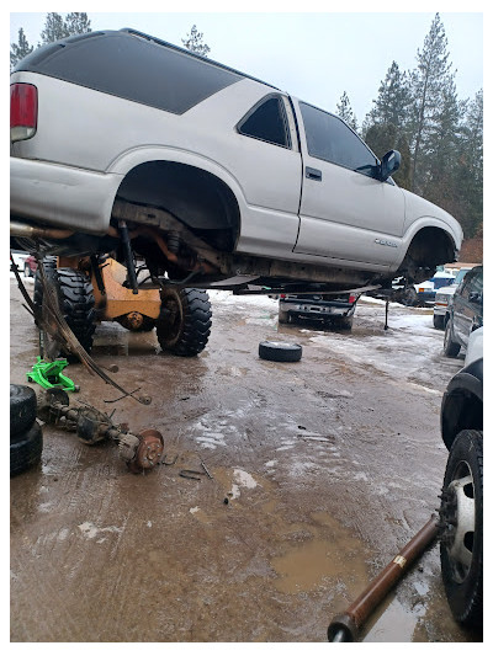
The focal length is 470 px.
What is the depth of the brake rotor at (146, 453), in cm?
307.4
